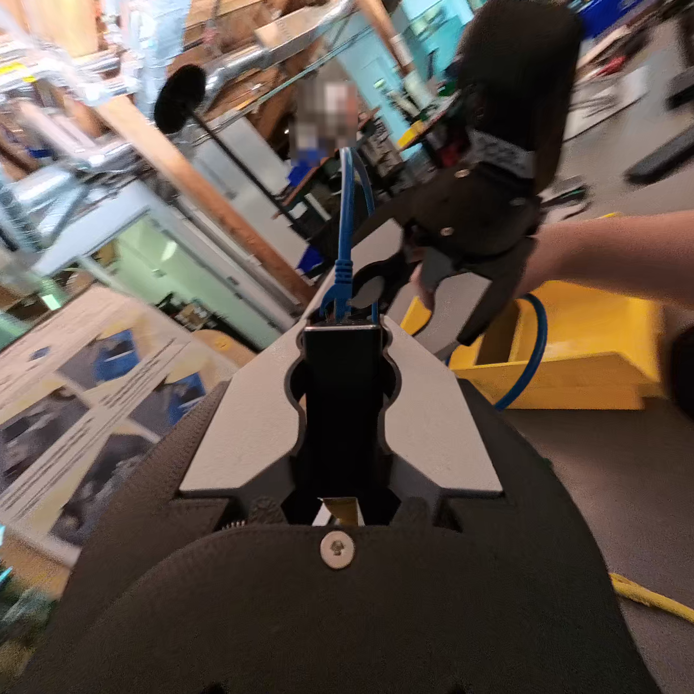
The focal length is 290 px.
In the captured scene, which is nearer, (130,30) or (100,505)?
(100,505)

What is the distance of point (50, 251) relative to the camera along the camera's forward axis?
2.977 m

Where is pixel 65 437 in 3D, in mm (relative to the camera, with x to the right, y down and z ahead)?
(-345, 111, 357)

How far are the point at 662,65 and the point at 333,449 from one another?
4.219ft

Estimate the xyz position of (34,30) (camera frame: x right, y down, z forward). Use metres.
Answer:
(-2.136, -2.161, 1.990)

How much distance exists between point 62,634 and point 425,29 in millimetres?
7500

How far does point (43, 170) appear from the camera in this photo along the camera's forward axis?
2.502 m

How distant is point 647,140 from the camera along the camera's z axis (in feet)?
1.944

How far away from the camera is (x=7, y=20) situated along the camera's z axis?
201.5 cm

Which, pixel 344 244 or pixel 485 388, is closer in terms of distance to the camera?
pixel 344 244

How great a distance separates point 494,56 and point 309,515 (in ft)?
0.649

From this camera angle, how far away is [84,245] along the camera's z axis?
10.336 ft

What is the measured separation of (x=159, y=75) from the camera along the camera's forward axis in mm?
2477

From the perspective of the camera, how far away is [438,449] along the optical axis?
72 mm

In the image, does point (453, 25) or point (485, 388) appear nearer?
point (485, 388)

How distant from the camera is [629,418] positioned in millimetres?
285

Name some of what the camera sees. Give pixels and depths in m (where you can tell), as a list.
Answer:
- bare forearm (619, 251): 0.203 m
- blue ethernet cord (339, 278)
- black switch (342, 394): 0.105 m
- yellow bin (563, 360): 0.259 m

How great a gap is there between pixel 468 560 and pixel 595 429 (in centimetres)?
34.5
